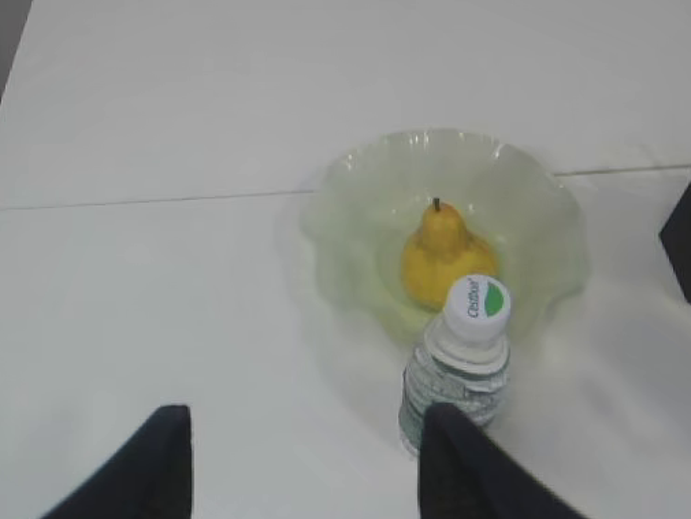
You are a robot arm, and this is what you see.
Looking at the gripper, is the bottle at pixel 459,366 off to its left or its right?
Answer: Right.
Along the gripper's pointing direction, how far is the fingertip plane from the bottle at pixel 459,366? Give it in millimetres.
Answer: 224 millimetres.
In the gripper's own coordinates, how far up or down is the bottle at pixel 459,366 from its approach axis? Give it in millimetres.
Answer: Down 105 millimetres.
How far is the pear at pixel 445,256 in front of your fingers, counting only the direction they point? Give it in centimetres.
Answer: 37 centimetres.
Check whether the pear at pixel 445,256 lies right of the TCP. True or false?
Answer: True.
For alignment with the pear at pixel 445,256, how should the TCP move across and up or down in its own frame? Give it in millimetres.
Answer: Right 108 millimetres, down 93 millimetres.
